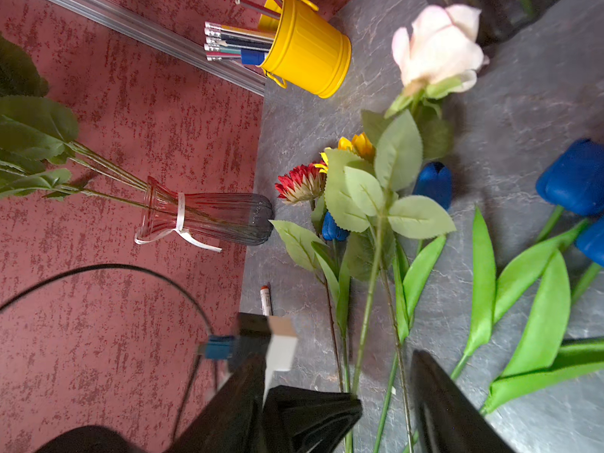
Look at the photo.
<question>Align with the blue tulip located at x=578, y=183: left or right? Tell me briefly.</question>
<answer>I'm going with right.</answer>
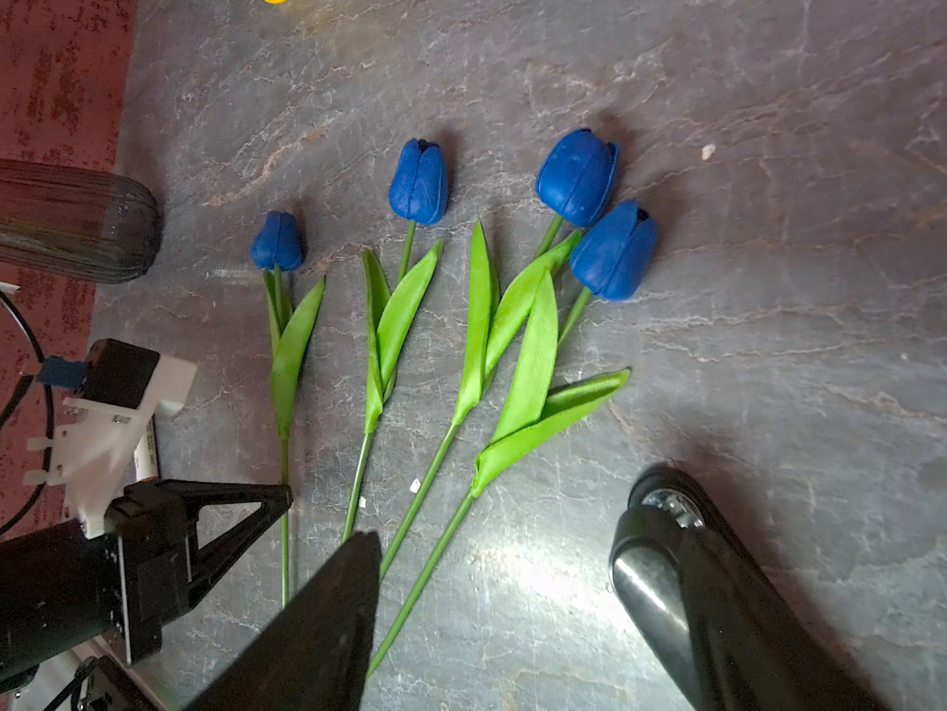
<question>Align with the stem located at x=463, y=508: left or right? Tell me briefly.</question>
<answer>I'm going with left.</answer>
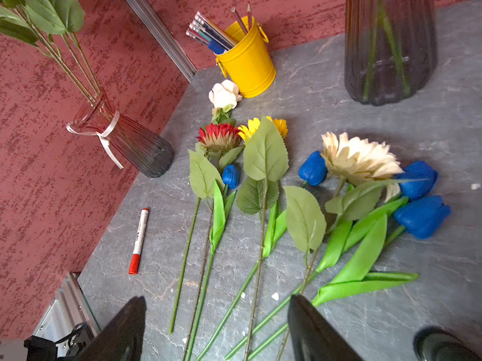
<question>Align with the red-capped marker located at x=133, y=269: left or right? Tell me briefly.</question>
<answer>I'm going with left.</answer>
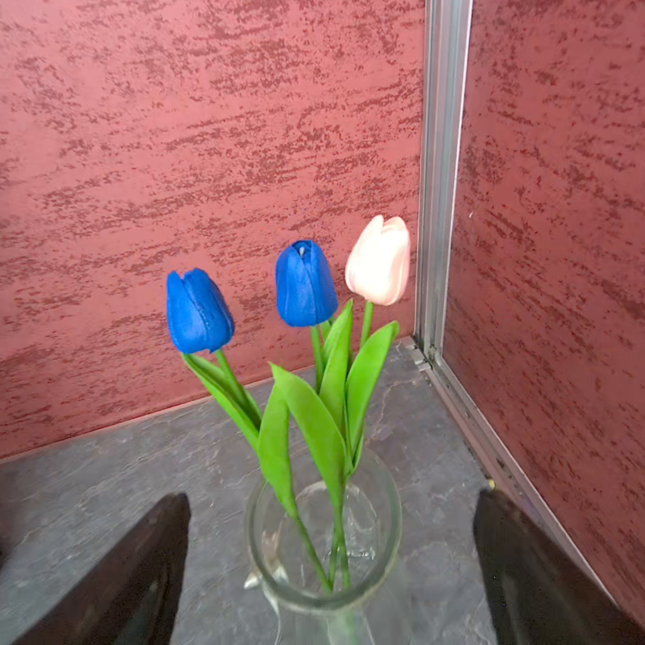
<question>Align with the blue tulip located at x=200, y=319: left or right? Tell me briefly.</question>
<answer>I'm going with left.</answer>
